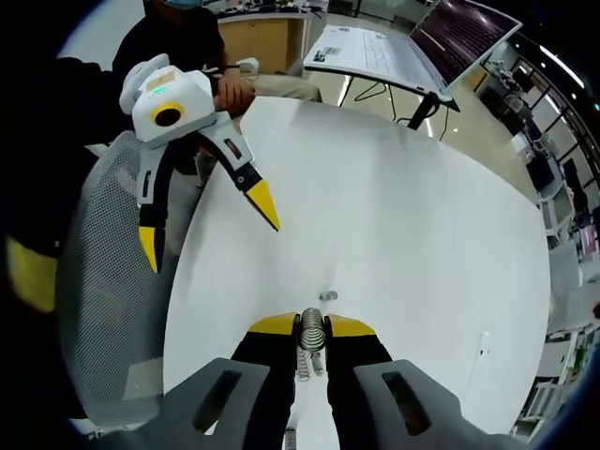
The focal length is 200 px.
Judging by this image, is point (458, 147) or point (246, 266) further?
point (458, 147)

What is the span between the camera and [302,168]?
12.64 inches

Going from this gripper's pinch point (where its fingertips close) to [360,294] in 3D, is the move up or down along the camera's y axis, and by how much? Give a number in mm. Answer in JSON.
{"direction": "down", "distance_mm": 30}

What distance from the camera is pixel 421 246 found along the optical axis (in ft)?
0.96

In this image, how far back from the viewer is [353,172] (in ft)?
1.07

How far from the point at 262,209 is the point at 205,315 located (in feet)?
0.59

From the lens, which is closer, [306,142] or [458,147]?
[306,142]

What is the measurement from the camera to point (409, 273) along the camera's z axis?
0.905 feet

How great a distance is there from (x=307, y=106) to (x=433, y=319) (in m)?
0.48

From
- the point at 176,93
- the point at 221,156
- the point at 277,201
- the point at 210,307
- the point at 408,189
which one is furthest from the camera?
the point at 408,189

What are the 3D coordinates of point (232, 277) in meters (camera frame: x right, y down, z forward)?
(-0.105, 0.066, 0.255)

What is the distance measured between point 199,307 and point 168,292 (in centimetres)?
7.9

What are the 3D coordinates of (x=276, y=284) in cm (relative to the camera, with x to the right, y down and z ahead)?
(-4.3, 7.4, 25.7)

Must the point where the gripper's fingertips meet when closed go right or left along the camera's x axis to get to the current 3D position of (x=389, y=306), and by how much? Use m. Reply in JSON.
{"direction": "right", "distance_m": 0.115}

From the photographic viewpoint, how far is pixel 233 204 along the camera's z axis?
290mm

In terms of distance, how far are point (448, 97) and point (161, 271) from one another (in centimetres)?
56.0

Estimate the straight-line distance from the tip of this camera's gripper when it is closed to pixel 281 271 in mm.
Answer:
144

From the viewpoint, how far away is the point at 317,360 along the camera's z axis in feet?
0.66

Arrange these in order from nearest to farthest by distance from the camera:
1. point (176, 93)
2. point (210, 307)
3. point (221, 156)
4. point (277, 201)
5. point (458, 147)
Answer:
1. point (176, 93)
2. point (221, 156)
3. point (210, 307)
4. point (277, 201)
5. point (458, 147)

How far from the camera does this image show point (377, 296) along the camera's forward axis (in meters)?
0.26

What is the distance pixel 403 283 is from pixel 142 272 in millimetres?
392

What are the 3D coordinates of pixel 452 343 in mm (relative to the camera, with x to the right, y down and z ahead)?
(256, 203, 238)

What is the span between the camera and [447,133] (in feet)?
5.06

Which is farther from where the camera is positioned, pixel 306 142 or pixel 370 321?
pixel 306 142

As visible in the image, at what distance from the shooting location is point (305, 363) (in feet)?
0.72

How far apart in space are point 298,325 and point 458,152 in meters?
0.56

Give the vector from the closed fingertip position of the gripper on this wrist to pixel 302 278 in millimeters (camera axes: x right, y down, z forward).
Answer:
(-12, 5, 137)
